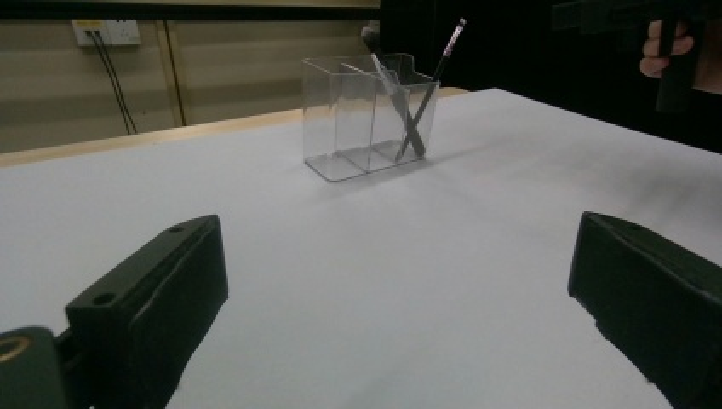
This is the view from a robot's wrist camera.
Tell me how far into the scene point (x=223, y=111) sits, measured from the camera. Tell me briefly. It's about 150.4 cm away.
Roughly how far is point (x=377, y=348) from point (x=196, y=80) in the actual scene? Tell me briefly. The distance is about 145.3 cm.
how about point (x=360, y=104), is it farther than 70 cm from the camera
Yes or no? no
